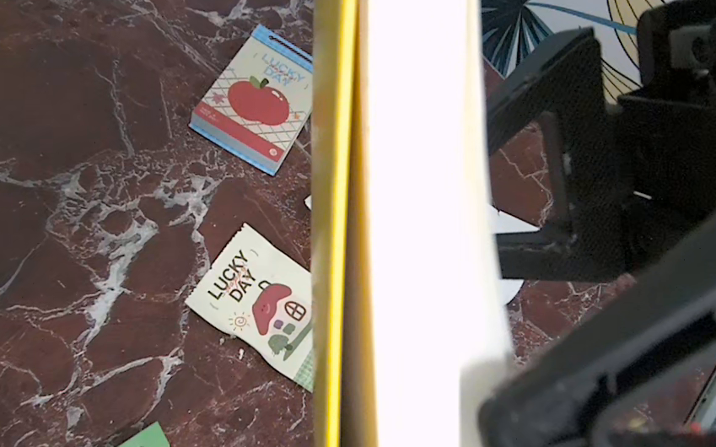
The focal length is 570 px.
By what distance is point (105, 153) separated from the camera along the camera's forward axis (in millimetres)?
482

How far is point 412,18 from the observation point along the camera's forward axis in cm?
7.3

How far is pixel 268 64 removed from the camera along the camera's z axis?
0.589 m

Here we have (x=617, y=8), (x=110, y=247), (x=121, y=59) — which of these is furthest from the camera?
(x=617, y=8)

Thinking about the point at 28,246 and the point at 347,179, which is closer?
the point at 347,179

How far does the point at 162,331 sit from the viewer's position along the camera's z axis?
424 millimetres

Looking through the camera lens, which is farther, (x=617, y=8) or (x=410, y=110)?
(x=617, y=8)

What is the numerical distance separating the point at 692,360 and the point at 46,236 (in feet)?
1.491

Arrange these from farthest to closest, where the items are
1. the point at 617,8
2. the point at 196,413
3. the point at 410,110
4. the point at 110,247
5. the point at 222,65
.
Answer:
the point at 617,8
the point at 222,65
the point at 110,247
the point at 196,413
the point at 410,110

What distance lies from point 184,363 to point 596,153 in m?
0.346

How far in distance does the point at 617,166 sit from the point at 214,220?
1.262 feet

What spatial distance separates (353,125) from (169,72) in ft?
1.740

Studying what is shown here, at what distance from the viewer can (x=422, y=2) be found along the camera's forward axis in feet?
0.240

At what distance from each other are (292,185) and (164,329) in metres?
0.183

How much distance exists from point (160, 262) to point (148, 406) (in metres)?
0.110

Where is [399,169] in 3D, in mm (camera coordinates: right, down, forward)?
(5, -6, 74)

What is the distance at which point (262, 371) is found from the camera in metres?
0.441

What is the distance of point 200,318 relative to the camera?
44.2cm

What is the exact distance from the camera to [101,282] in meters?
0.424

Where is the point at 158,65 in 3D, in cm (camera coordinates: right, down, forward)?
(-19.9, -14.5, 55.4)

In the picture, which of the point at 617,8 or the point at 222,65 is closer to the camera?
the point at 222,65

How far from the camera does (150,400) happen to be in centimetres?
39.7

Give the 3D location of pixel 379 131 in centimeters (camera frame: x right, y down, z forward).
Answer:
(0.2, -1.1, 7.3)
